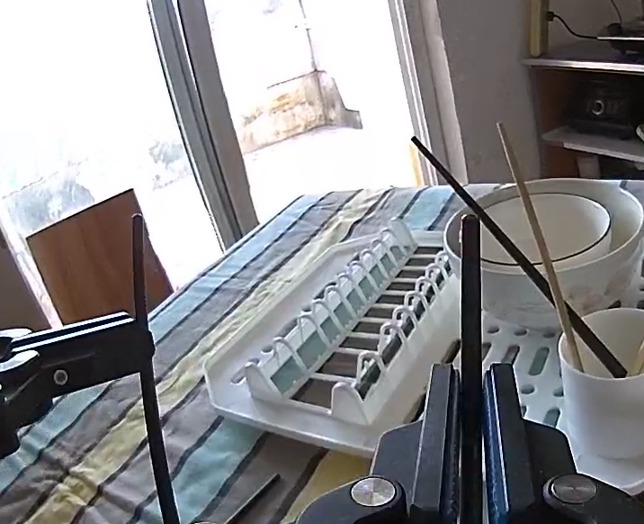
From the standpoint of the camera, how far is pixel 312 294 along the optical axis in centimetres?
54.9

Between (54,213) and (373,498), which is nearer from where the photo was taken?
(373,498)

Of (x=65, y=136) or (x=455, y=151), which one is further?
(x=455, y=151)

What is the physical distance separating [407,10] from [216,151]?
0.65 metres

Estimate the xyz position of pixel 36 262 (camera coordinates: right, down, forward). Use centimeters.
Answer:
(-67.3, 0.7, 116.7)

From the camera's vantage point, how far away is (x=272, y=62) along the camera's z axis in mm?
2763

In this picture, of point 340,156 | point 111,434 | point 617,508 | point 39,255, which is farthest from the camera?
point 340,156

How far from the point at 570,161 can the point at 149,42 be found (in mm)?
1352

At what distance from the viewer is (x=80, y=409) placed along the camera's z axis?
493 millimetres

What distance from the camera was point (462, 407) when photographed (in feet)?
0.36

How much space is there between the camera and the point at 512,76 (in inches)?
59.37

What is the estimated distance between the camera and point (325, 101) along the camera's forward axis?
9.969 feet

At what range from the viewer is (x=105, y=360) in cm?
17.9

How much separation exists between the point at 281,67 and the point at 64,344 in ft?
9.27

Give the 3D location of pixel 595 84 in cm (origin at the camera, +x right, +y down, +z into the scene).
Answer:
(81.1, -54.8, 147.3)

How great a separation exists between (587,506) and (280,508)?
0.978 ft

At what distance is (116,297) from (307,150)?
197.5 cm

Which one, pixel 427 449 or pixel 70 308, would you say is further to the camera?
pixel 70 308

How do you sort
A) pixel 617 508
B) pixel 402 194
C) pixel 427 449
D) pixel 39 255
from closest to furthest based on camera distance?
1. pixel 617 508
2. pixel 427 449
3. pixel 402 194
4. pixel 39 255

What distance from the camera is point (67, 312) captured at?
1.20m

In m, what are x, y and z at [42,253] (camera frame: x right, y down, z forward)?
(-0.657, -0.013, 1.170)

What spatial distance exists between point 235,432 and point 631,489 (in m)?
0.28

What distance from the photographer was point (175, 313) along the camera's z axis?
0.61 m
